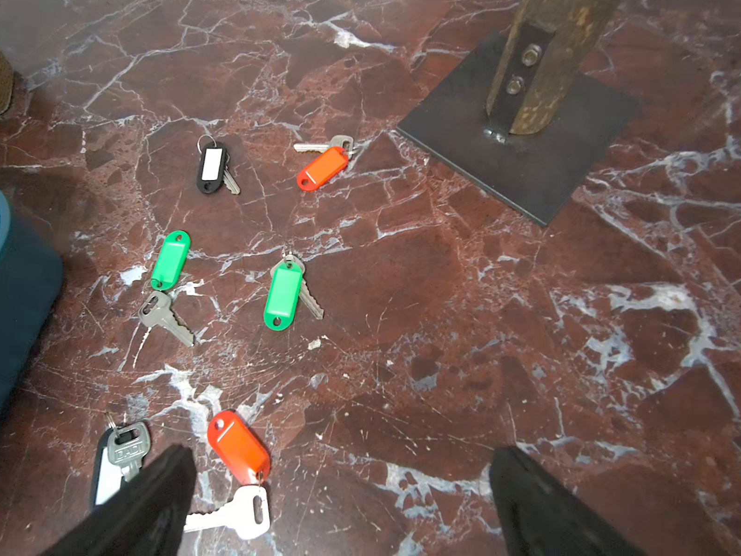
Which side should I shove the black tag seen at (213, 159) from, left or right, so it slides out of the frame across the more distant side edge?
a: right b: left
b
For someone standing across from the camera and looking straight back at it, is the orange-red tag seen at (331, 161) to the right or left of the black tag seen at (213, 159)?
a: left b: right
a
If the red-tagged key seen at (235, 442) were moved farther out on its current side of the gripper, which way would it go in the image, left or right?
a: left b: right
a
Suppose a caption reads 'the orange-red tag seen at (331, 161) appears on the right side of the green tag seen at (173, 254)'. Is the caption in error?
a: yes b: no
b
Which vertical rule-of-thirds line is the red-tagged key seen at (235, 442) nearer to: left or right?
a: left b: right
a
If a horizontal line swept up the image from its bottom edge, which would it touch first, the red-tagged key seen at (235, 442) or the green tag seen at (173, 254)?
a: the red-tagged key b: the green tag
a
